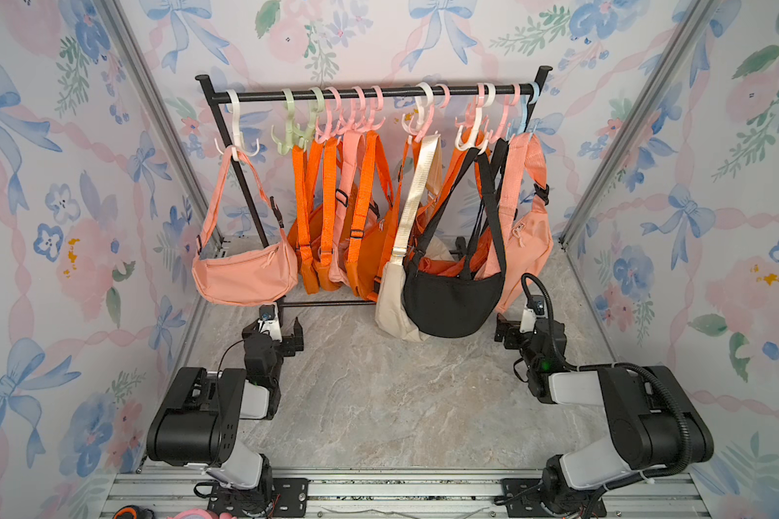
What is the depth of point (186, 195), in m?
1.081
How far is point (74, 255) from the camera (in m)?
0.654
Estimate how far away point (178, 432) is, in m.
0.453
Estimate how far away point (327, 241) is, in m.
0.831
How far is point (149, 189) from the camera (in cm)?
90.9
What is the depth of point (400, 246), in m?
0.852
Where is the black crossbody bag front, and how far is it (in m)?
(436, 304), 0.965 m
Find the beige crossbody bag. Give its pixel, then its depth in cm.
(391, 315), 91.8 cm
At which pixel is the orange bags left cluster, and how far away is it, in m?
(343, 233), 0.872 m
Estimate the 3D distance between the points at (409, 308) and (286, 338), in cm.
32.3
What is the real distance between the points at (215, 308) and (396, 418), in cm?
59.9
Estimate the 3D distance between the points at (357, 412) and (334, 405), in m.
0.057
